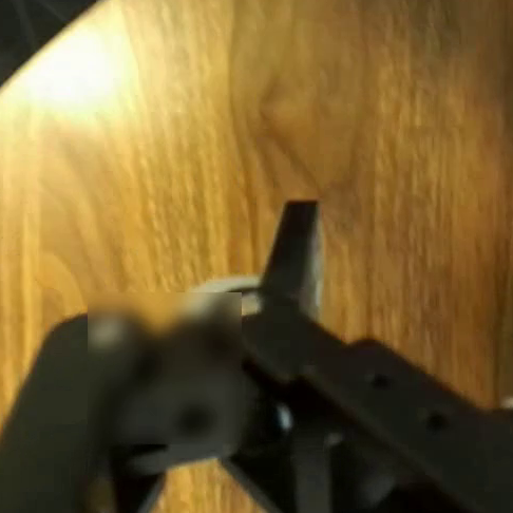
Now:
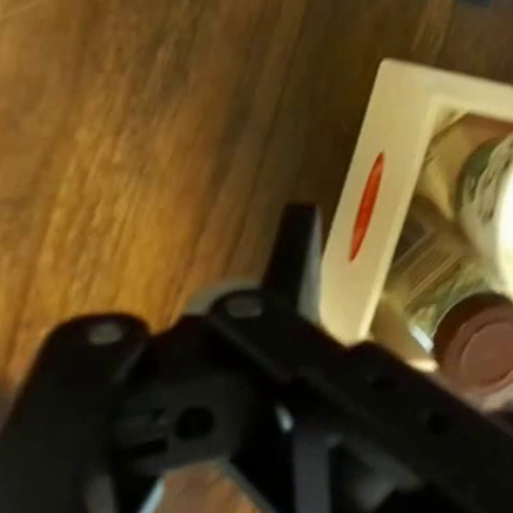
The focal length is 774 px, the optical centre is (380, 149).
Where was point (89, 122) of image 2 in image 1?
[386, 93]
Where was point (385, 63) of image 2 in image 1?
out of view
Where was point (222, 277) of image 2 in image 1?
out of view
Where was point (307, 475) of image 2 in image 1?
on the gripper
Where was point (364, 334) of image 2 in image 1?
out of view
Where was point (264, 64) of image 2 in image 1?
out of view
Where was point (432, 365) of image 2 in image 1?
out of view
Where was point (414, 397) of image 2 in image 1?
on the gripper
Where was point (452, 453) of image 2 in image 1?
on the gripper
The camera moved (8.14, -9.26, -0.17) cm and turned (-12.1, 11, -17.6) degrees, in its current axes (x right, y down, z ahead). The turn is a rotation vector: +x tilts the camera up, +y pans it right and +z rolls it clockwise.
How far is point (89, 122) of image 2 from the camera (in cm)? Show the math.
In image 1: (386, 93)
Lens distortion: small
Without the rotation = (386, 93) rotated by (12.1, -11, 17.6) degrees = (279, -95)
Parallax in y = -95 - 122 = -217 px
Pixels from centre = -95 - 149 = -244 px
Depth = (focal length · move down - pixels from centre · move ahead) / parallax = (774 · (-9.26) - (-244) · (-0.17)) / (-217) = (-7167.24 - 41.48) / (-217) = -7208.72 / (-217) = 33.2 cm
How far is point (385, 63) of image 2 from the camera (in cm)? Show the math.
In image 1: out of view, so can't triangulate
Depth ≈ 37.0 cm
